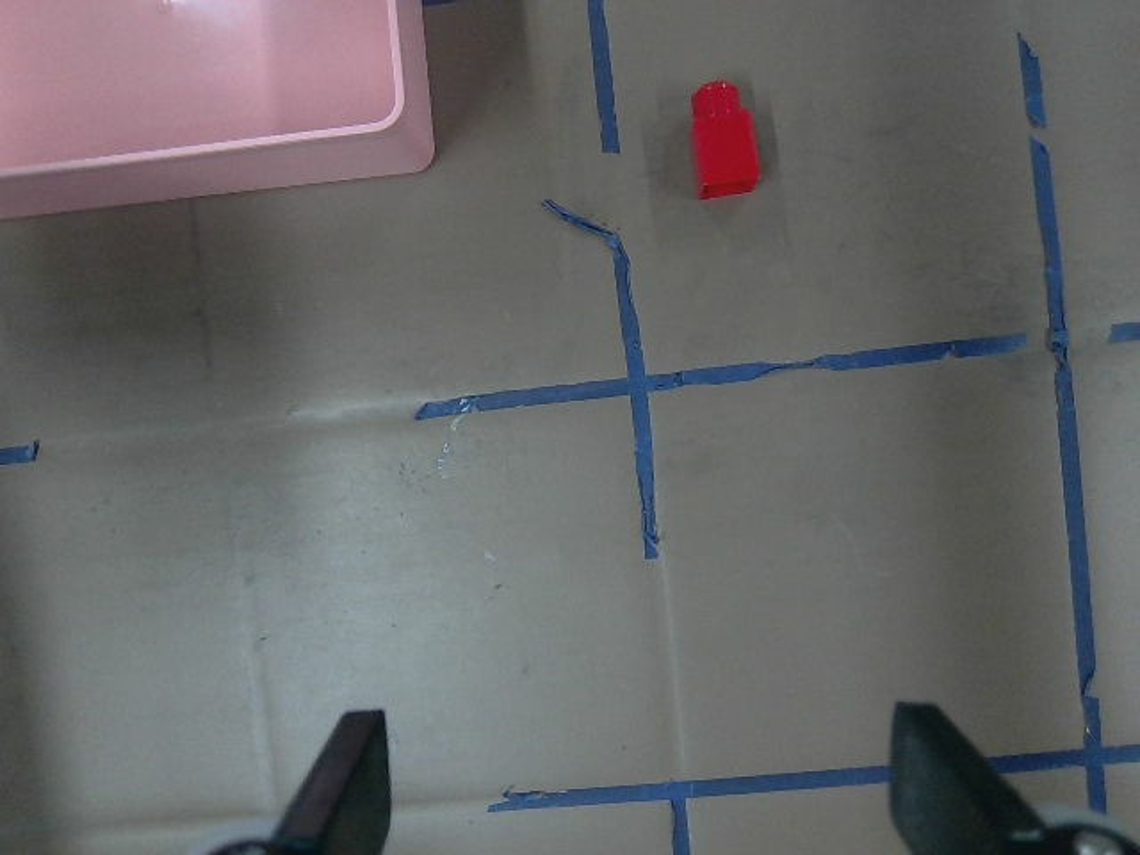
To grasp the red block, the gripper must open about 0.035 m.
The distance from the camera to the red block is 0.443 m.
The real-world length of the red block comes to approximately 0.062 m.
